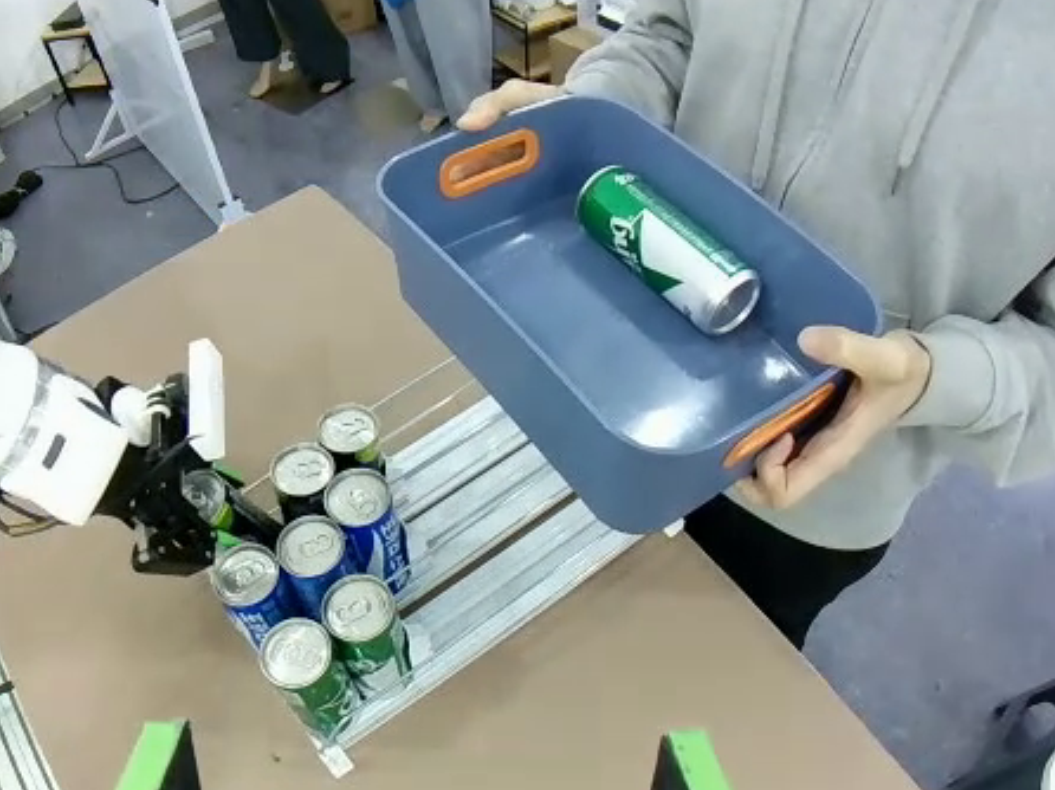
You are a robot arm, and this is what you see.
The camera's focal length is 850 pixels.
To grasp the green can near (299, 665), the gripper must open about 1.8 inches.
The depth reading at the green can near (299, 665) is 22.8 inches.
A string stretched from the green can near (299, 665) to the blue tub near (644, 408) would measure 11.4 inches.
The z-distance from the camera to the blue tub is 20.9 inches.
